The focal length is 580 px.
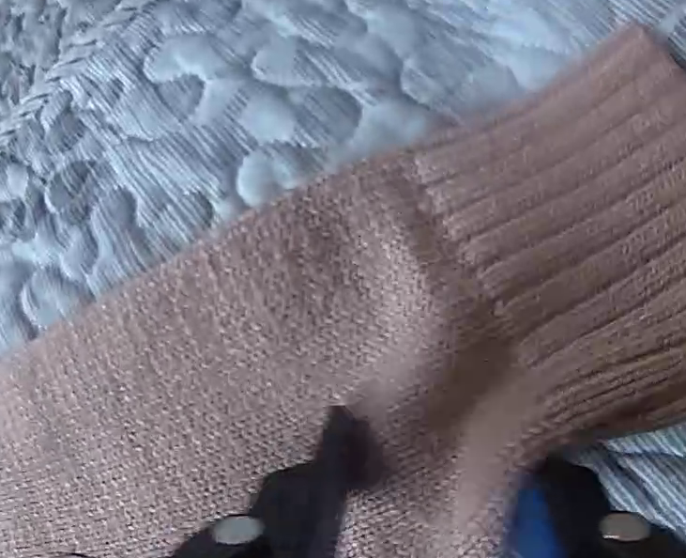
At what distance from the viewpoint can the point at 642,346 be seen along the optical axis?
0.316ft

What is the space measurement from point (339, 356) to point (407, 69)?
7.2cm

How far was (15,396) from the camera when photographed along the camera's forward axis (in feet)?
0.469

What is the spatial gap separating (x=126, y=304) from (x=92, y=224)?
3.6 centimetres

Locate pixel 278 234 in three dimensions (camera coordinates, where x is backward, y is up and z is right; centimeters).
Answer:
(-12.9, 1.0, -1.5)

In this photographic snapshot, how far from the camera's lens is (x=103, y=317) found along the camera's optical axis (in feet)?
0.457

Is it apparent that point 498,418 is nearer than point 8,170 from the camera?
Yes

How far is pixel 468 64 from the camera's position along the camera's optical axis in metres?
0.130

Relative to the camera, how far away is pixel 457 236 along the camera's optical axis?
0.373 feet

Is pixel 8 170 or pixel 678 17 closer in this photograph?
pixel 678 17

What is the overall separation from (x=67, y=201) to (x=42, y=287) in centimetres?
2.8

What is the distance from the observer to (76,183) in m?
0.167

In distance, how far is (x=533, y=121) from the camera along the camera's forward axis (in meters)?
0.119

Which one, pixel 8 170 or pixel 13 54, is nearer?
pixel 8 170

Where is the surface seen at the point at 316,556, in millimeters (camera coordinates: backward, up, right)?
(-78, -40, -5)

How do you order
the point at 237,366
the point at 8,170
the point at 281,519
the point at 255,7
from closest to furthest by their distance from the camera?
the point at 281,519 → the point at 237,366 → the point at 255,7 → the point at 8,170

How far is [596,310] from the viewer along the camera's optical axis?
103mm

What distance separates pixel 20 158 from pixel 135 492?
0.433 ft

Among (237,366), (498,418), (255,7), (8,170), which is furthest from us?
(8,170)

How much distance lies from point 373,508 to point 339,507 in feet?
0.053

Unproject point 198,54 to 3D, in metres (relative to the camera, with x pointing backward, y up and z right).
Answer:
(-0.164, 0.068, -0.046)

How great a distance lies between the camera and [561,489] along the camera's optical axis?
0.280ft
